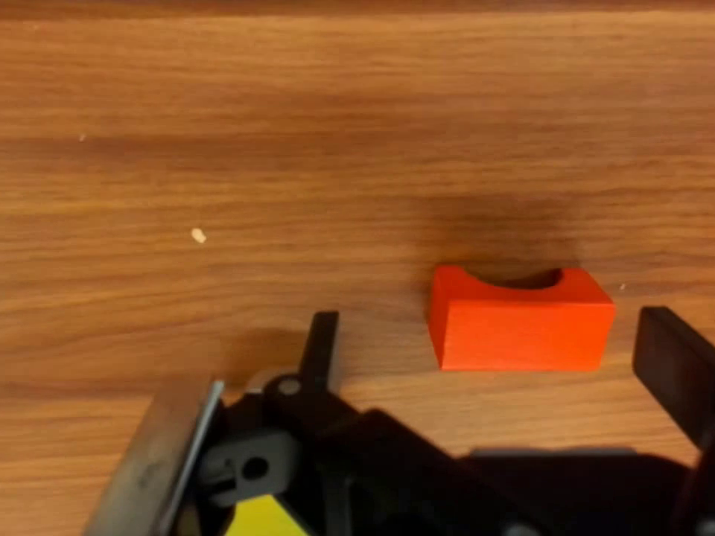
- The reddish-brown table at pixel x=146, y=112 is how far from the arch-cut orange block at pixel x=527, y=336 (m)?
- approx 0.144 meters
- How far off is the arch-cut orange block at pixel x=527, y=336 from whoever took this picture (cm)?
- It's about 18.5 centimeters away.
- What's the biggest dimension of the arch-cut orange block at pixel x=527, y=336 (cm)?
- close to 6.4 centimeters
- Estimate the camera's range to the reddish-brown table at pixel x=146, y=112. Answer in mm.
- I'd estimate 175 millimeters.
